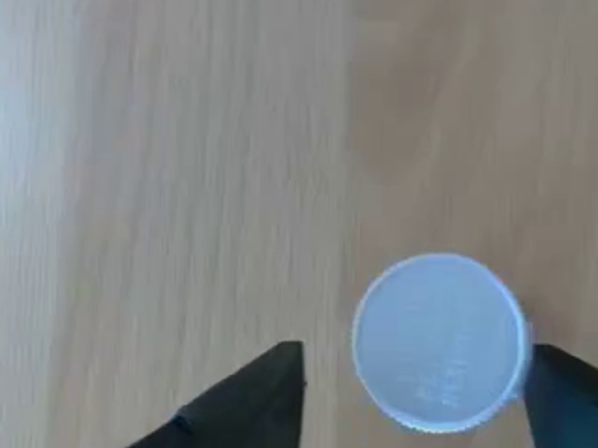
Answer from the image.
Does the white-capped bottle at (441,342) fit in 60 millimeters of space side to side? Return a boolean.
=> True
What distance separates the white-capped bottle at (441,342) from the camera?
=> ~0.089 meters
